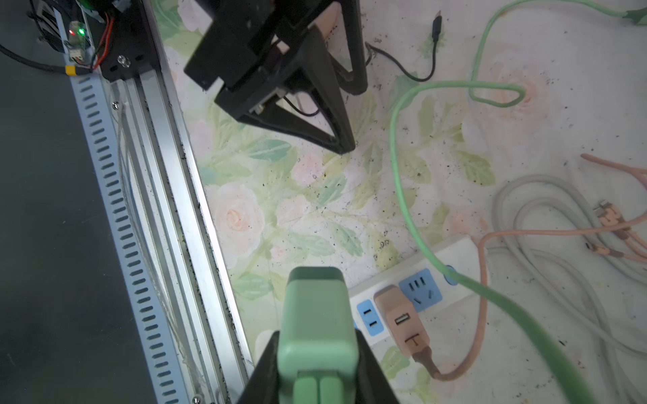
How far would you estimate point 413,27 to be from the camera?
0.264 metres

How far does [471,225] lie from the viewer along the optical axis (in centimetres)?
25.6

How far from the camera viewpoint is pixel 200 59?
0.107 metres

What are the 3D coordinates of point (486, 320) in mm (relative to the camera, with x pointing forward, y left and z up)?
(253, -189, -111)

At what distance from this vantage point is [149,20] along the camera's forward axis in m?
0.288

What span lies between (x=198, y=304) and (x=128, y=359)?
0.110 m

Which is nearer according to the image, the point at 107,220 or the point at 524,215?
the point at 524,215

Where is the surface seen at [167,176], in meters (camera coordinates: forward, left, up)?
(0.284, 0.187, 0.044)

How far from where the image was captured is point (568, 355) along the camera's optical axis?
0.246 m

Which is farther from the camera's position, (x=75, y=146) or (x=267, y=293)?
(x=75, y=146)

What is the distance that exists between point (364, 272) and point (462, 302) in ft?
0.373

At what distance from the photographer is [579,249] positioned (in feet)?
0.812

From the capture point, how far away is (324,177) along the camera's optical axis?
10.57 inches

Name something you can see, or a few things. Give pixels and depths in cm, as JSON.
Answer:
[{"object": "free two-slot socket", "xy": [367, 317], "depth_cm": 23.4}]

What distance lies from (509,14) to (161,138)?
431 mm

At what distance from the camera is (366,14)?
0.880 ft

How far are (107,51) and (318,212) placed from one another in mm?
320
